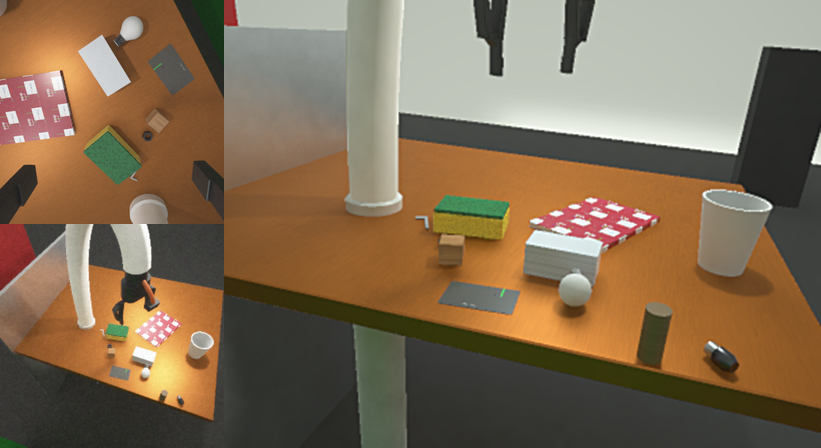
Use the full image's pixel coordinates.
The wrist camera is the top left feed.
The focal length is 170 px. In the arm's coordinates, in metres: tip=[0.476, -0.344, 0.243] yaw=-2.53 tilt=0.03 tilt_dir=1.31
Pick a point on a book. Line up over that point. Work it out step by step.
Book: at (21, 108)
Where the gripper would land: (116, 97)
Offset right in the image ≈ -0.195 m
Offset up in the image ≈ -0.018 m
Image right, in the arm's axes = (cos(yaw), sin(yaw)) = (cos(-2.53), sin(-2.53)) = (-0.819, -0.574)
Image up, in the arm's axes = (-sin(yaw), cos(yaw)) = (0.574, -0.819)
Move = offset right × image right + offset up × image up = -0.195 × (-0.819, -0.574) + (-0.018) × (0.574, -0.819) = (0.149, 0.127) m
New position = tip + move = (0.476, -0.344) + (0.149, 0.127) = (0.625, -0.217) m
Length of the move = √(0.149² + 0.127²) = 0.196 m
Lined up before the move (within 0.02 m)? 0.196 ≥ 0.02, so no
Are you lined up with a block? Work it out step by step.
Block: at (104, 65)
Where the gripper would land: (116, 97)
Offset right in the image ≈ -0.020 m
Offset up in the image ≈ 0.065 m
Image right, in the arm's axes = (cos(yaw), sin(yaw)) = (cos(-2.53), sin(-2.53)) = (-0.819, -0.574)
Image up, in the arm's axes = (-sin(yaw), cos(yaw)) = (0.574, -0.819)
Move = offset right × image right + offset up × image up = -0.020 × (-0.819, -0.574) + 0.065 × (0.574, -0.819) = (0.054, -0.042) m
New position = tip + move = (0.476, -0.344) + (0.054, -0.042) = (0.530, -0.386) m
Length of the move = √(0.054² + (-0.042)²) = 0.068 m
Lined up (within 0.02 m)? 0.068 ≥ 0.02, so no
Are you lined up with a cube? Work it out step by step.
Cube: at (157, 120)
Where the gripper would land: (116, 97)
Offset right in the image ≈ 0.077 m
Offset up in the image ≈ -0.040 m
Image right, in the arm's axes = (cos(yaw), sin(yaw)) = (cos(-2.53), sin(-2.53)) = (-0.819, -0.574)
Image up, in the arm's axes = (-sin(yaw), cos(yaw)) = (0.574, -0.819)
Move = offset right × image right + offset up × image up = 0.077 × (-0.819, -0.574) + (-0.040) × (0.574, -0.819) = (-0.086, -0.011) m
New position = tip + move = (0.476, -0.344) + (-0.086, -0.011) = (0.390, -0.355) m
Length of the move = √((-0.086)² + (-0.011)²) = 0.087 m
Lined up (within 0.02 m)? 0.087 ≥ 0.02, so no
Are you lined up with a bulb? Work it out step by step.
Bulb: at (129, 30)
Where the gripper would land: (116, 97)
Offset right in the image ≈ 0.024 m
Offset up in the image ≈ 0.121 m
Image right, in the arm's axes = (cos(yaw), sin(yaw)) = (cos(-2.53), sin(-2.53)) = (-0.819, -0.574)
Image up, in the arm's axes = (-sin(yaw), cos(yaw)) = (0.574, -0.819)
Move = offset right × image right + offset up × image up = 0.024 × (-0.819, -0.574) + 0.121 × (0.574, -0.819) = (0.050, -0.113) m
New position = tip + move = (0.476, -0.344) + (0.050, -0.113) = (0.526, -0.457) m
Length of the move = √(0.050² + (-0.113)²) = 0.124 m
Lined up (within 0.02 m)? 0.124 ≥ 0.02, so no
